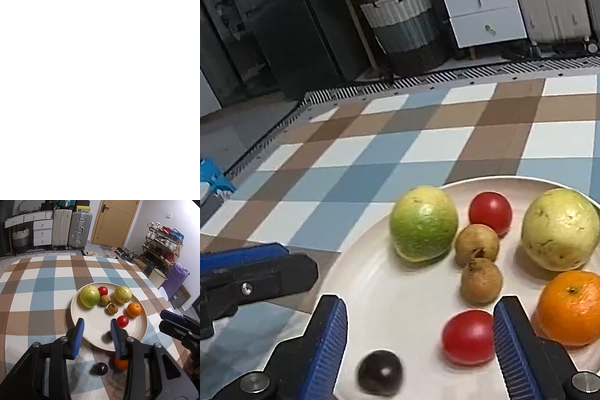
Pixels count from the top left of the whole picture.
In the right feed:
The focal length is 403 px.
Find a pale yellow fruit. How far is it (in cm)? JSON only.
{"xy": [561, 228], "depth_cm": 21.0}
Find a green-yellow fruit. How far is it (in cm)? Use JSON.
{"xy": [424, 224], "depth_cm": 25.9}
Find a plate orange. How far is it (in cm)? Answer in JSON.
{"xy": [575, 307], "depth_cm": 18.1}
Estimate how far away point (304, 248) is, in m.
0.352
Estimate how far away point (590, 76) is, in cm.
43.6
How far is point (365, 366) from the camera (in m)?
0.206
